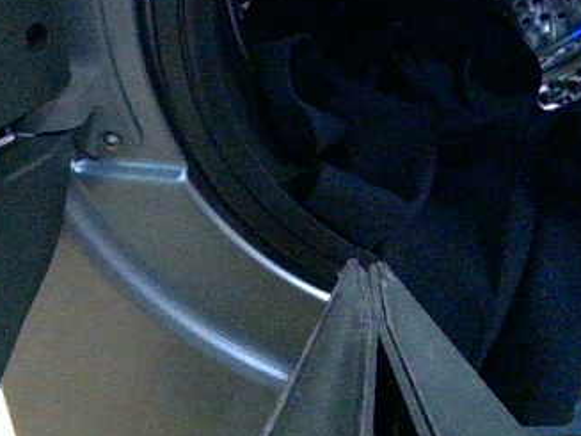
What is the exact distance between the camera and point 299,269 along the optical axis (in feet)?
1.340

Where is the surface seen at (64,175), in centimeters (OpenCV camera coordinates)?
(-10.5, -2.0, 33.0)

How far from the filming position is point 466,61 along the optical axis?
0.594 meters

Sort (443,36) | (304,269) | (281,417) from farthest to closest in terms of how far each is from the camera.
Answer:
(443,36), (304,269), (281,417)

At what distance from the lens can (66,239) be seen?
38.5 cm

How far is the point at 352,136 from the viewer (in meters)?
0.401

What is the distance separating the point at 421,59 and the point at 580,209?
0.239 metres

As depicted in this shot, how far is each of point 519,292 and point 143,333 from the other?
0.218 meters

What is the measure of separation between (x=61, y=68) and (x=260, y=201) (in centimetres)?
12.7

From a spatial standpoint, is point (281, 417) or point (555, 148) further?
point (555, 148)

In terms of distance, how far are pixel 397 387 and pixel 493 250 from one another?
32.8 centimetres

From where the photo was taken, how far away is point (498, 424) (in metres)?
0.070

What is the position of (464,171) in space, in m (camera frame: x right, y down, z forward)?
(0.104, -0.028, 0.422)

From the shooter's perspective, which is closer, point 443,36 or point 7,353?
point 7,353

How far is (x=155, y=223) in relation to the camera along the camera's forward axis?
0.384 m

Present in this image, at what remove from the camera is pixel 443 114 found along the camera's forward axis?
0.501 meters

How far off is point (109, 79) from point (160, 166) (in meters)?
0.055

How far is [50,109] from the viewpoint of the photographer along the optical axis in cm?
30.8

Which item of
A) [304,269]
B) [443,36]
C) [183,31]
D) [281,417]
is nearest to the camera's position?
[281,417]

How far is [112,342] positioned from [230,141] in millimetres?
159

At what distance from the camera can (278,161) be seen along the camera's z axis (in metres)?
0.382

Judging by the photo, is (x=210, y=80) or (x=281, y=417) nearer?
(x=281, y=417)

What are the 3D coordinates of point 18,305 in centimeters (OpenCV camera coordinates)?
(-12.6, 4.0, 33.1)
